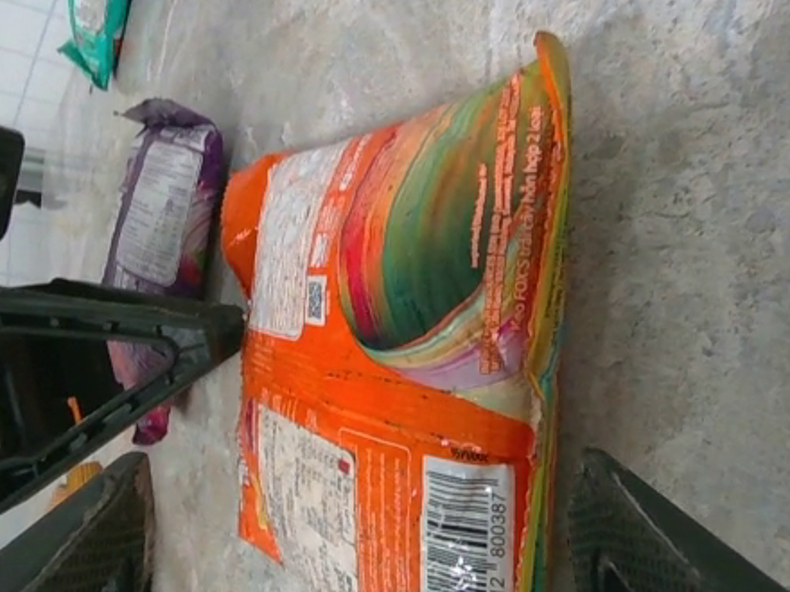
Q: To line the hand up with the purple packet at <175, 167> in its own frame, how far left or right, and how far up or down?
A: 83 millimetres to the left, 40 millimetres down.
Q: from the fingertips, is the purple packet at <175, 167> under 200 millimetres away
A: No.
